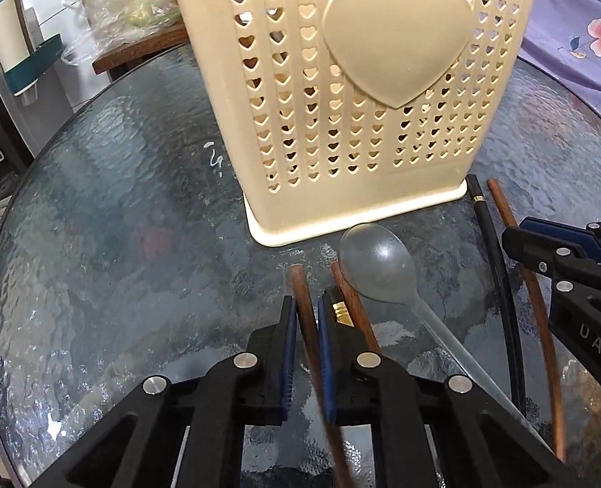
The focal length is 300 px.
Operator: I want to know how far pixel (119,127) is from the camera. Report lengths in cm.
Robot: 25.3 cm
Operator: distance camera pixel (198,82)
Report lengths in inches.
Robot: 11.4 in
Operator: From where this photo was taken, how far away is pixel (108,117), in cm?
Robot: 27.5 cm
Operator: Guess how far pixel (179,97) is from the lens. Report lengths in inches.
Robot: 10.7 in
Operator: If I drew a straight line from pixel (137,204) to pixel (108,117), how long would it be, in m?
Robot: 0.191 m
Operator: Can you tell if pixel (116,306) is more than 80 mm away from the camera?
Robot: Yes
